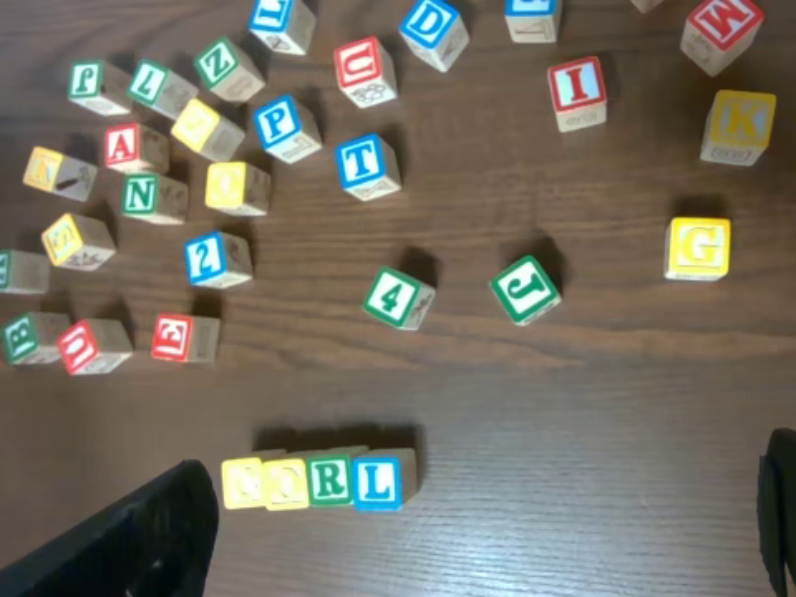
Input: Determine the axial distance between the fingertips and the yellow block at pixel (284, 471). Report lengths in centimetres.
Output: Approximately 18.5 cm
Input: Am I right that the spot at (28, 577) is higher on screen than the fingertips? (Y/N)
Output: N
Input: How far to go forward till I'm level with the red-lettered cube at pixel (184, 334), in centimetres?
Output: Approximately 24.4 cm
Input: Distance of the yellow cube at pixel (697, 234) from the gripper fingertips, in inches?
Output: Approximately 9.4 in
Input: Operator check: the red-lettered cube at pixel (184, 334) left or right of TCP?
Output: Left
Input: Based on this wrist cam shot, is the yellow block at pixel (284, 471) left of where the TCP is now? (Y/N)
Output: Y
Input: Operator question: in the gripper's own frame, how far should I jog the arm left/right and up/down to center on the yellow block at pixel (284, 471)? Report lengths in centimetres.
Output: Left by 11.8 cm, then down by 16.6 cm
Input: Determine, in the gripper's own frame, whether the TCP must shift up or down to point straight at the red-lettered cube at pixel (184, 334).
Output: Down
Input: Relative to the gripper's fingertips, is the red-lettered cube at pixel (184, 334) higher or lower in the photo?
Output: Higher
